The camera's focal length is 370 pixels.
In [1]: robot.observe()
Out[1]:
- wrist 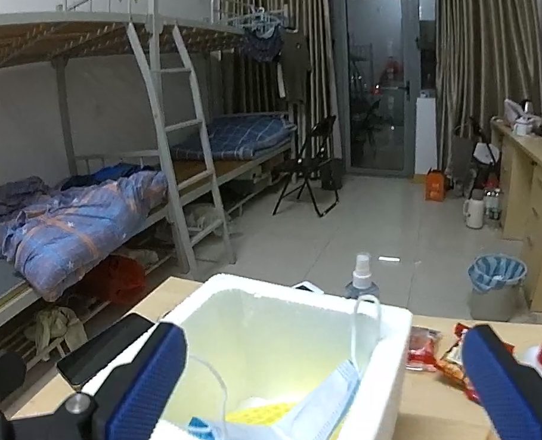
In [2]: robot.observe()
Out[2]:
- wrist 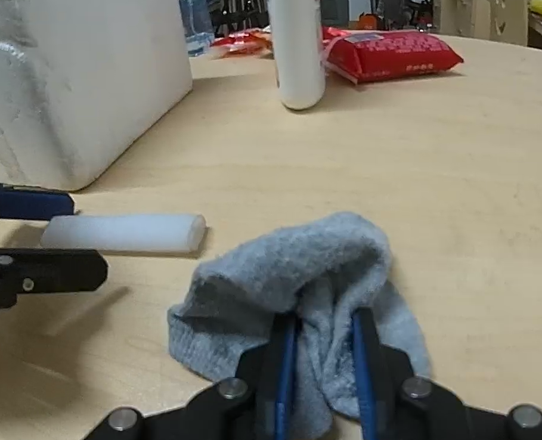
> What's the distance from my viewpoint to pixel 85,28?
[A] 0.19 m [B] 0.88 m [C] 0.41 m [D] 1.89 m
A
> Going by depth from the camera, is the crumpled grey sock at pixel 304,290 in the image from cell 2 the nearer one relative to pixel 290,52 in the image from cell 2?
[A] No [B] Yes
B
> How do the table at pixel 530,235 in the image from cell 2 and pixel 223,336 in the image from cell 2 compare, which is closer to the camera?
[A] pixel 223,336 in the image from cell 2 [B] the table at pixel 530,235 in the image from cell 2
A
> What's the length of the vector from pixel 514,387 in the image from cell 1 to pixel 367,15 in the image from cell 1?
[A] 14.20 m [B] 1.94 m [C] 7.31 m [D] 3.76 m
D
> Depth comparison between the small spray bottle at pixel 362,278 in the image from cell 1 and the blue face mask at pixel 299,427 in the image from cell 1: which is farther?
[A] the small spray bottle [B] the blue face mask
A
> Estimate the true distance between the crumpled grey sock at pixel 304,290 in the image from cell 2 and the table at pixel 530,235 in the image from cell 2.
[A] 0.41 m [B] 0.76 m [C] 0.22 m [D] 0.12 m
D
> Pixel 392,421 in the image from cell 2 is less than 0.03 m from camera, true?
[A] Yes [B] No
B
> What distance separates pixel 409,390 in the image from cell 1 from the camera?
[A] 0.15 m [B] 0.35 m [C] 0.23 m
B
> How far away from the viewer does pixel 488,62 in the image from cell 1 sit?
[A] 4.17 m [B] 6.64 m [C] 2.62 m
C
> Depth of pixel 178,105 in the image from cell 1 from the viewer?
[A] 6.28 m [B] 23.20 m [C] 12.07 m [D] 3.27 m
D
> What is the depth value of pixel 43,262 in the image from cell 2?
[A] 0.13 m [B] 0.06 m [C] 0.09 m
A
